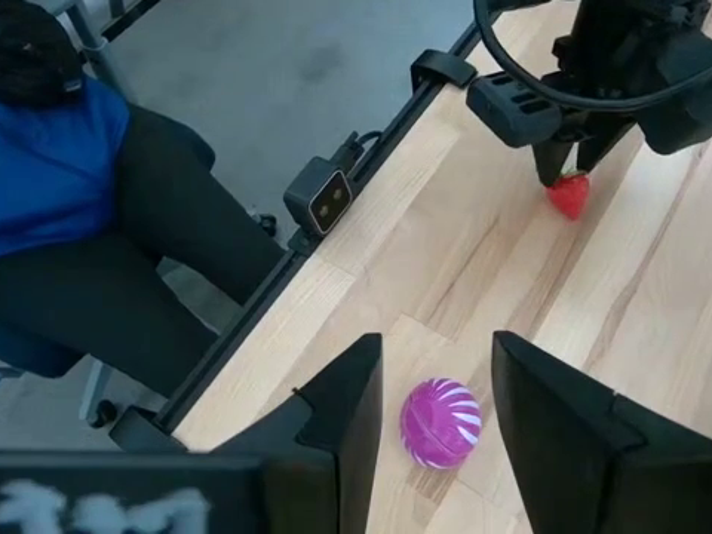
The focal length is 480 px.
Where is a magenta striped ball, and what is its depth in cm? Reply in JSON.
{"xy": [439, 423], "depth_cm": 28.8}
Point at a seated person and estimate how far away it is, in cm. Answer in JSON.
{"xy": [31, 178], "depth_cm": 64.1}
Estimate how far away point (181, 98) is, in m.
1.642
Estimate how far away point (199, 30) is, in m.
1.785
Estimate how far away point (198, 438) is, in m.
0.345
